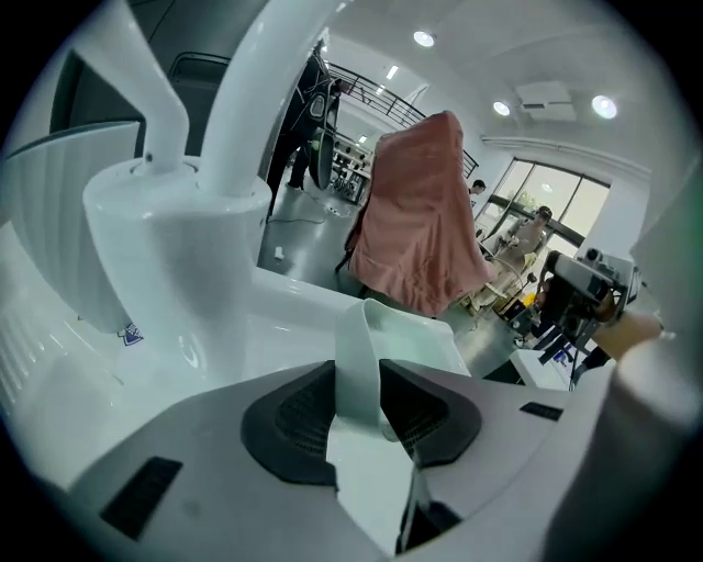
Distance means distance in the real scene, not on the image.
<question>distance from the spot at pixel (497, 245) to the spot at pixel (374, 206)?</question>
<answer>234.8 cm or so.</answer>
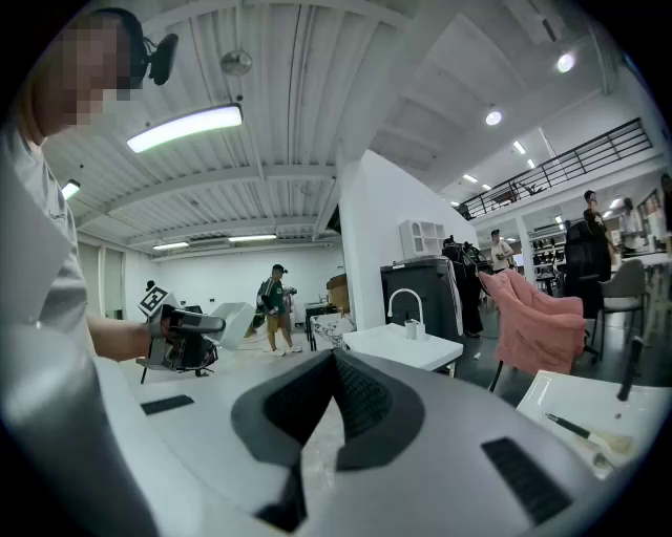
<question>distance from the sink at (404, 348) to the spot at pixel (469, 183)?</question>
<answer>771.3 cm or so.</answer>
